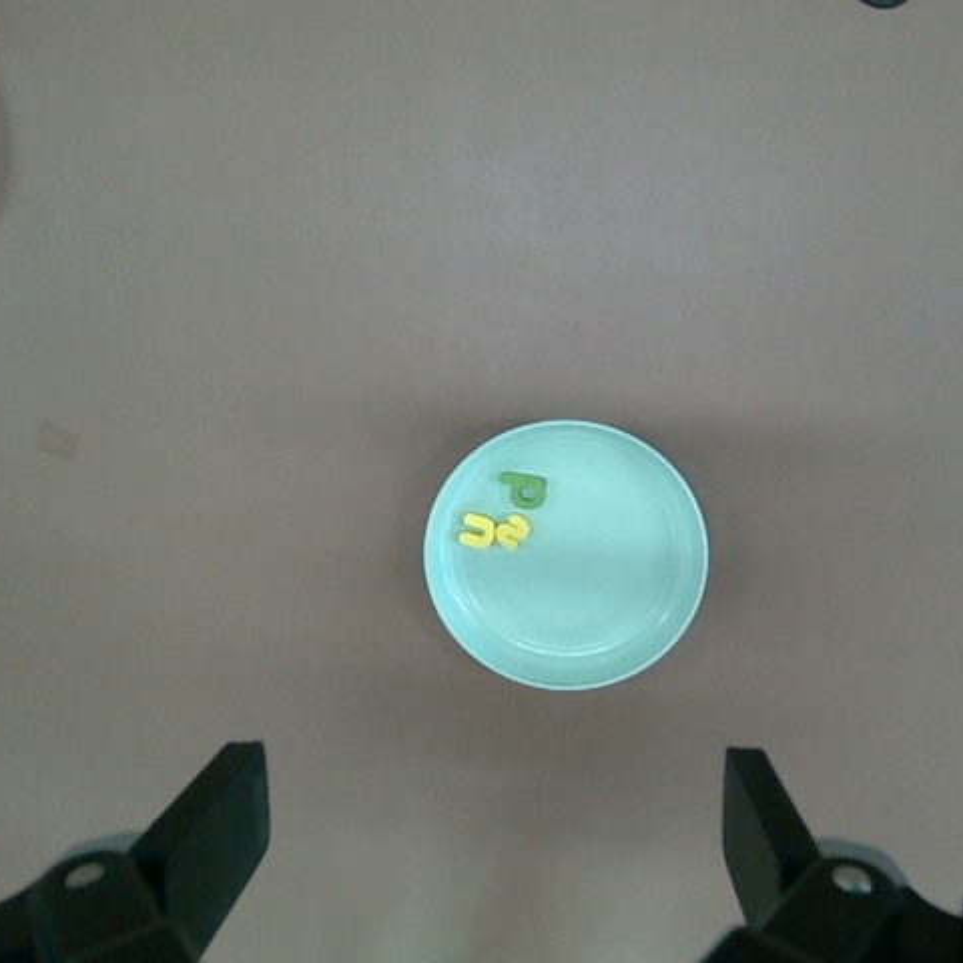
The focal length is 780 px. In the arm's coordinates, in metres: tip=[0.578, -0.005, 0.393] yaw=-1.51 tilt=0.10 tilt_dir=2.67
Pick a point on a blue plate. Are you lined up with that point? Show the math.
Blue plate: pixel (564, 532)
Going straight down, the gripper lands at: (561, 457)
Offset right in the picture: about 0.002 m
Offset up in the picture: about -0.055 m
Picture right, in the arm's axes = (cos(yaw), sin(yaw)) = (cos(-1.51), sin(-1.51)) = (0.061, -0.998)
Picture up, in the arm's axes = (-sin(yaw), cos(yaw)) = (0.998, 0.061)
Move = offset right * picture right + offset up * picture up = 0.002 * (0.061, -0.998) + (-0.055) * (0.998, 0.061) = (-0.055, -0.005) m
Goal = tip + move = (0.578, -0.005) + (-0.055, -0.005) = (0.523, -0.010) m
Length of the move = sqrt((-0.055)^2 + (-0.005)^2) = 0.055 m
Lined up (within 0.02 m)? 0.055 >= 0.02, so no
